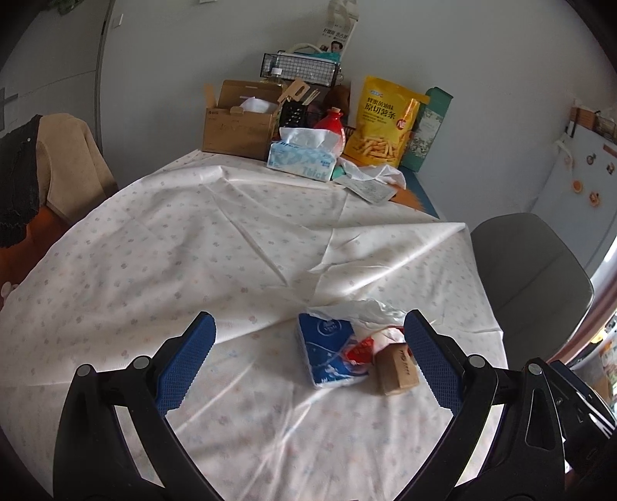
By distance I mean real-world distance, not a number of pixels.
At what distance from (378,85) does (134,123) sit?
1262 mm

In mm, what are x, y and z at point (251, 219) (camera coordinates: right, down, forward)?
(-83, -40, 340)

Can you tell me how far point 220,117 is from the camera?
17.76 inches

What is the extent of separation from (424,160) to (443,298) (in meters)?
0.765

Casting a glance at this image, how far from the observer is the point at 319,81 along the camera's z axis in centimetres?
65.2

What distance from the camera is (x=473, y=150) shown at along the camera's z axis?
0.780 metres

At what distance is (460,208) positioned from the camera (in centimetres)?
94.7

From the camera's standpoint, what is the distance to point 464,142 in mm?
773

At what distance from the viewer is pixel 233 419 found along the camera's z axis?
0.145 m

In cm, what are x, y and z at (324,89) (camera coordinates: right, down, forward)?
(5.6, -55.5, 70.3)

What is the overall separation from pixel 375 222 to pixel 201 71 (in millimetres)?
1008

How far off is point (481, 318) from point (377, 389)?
238mm

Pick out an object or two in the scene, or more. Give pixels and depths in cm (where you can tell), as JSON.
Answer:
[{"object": "cardboard box", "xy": [238, 123], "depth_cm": 46.3}, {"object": "tissue box", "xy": [302, 158], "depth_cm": 46.1}, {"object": "red wrapper", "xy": [361, 351], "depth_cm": 19.8}, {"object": "crumpled clear plastic wrapper", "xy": [374, 308]}, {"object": "blue tissue packet", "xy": [330, 353], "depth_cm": 19.1}, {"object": "yellow snack bag", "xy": [382, 123], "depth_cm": 62.9}]

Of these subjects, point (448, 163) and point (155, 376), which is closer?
point (155, 376)

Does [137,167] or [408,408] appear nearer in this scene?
[408,408]

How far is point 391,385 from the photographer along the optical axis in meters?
0.173

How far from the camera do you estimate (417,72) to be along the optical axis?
66.0cm

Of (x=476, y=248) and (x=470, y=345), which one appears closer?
(x=470, y=345)
